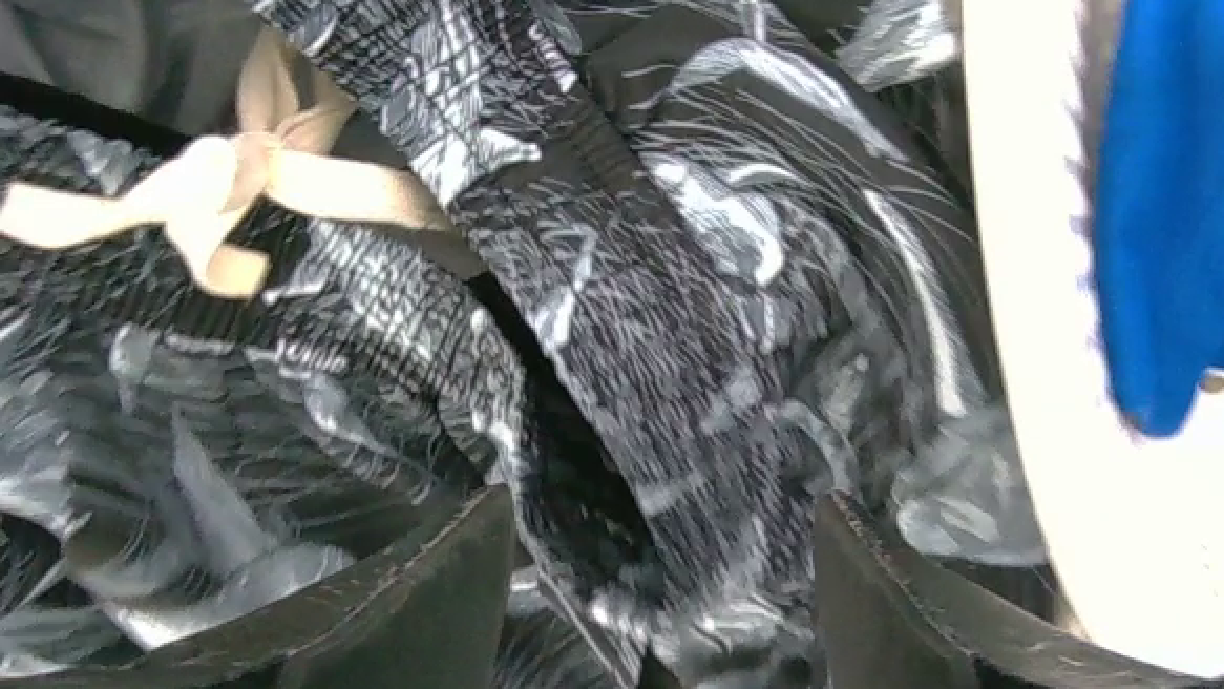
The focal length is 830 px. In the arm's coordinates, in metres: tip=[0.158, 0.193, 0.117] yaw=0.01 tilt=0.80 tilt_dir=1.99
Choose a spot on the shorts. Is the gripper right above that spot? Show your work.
Shorts: at (691, 286)
Spot straight below the gripper: (704, 481)
Error right in the image ≈ -0.007 m
Error up in the image ≈ 0.039 m
Image right, in the arm's axes = (cos(yaw), sin(yaw)) = (cos(0.01), sin(0.01)) = (1.000, 0.010)
Image up, in the arm's axes = (-sin(yaw), cos(yaw)) = (-0.010, 1.000)
Move = error right · image right + error up · image up = -0.007 · (1.000, 0.010) + 0.039 · (-0.010, 1.000) = (-0.007, 0.039) m
Target = tip + move = (0.158, 0.193) + (-0.007, 0.039) = (0.151, 0.232) m
Distance to move = √((-0.007)² + 0.039²) = 0.040 m
Lined up (within 0.02 m)? 0.040 ≥ 0.02, so no
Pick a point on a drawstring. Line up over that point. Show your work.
Drawstring: at (213, 192)
Spot straight below the gripper: (704, 481)
Error right in the image ≈ -0.110 m
Error up in the image ≈ 0.061 m
Image right, in the arm's axes = (cos(yaw), sin(yaw)) = (cos(0.01), sin(0.01)) = (1.000, 0.010)
Image up, in the arm's axes = (-sin(yaw), cos(yaw)) = (-0.010, 1.000)
Move = error right · image right + error up · image up = -0.110 · (1.000, 0.010) + 0.061 · (-0.010, 1.000) = (-0.111, 0.060) m
Target = tip + move = (0.158, 0.193) + (-0.111, 0.060) = (0.047, 0.253) m
Distance to move = √((-0.111)² + 0.060²) = 0.126 m
Lined up to begin with (within 0.02 m)? 0.126 ≥ 0.02, so no
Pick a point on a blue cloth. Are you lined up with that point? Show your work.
Blue cloth: at (1216, 160)
Spot straight below the gripper: (704, 481)
Error right in the image ≈ 0.097 m
Error up in the image ≈ 0.066 m
Image right, in the arm's axes = (cos(yaw), sin(yaw)) = (cos(0.01), sin(0.01)) = (1.000, 0.010)
Image up, in the arm's axes = (-sin(yaw), cos(yaw)) = (-0.010, 1.000)
Move = error right · image right + error up · image up = 0.097 · (1.000, 0.010) + 0.066 · (-0.010, 1.000) = (0.096, 0.067) m
Target = tip + move = (0.158, 0.193) + (0.096, 0.067) = (0.254, 0.260) m
Distance to move = √(0.096² + 0.067²) = 0.117 m
Lined up (within 0.02 m)? 0.117 ≥ 0.02, so no
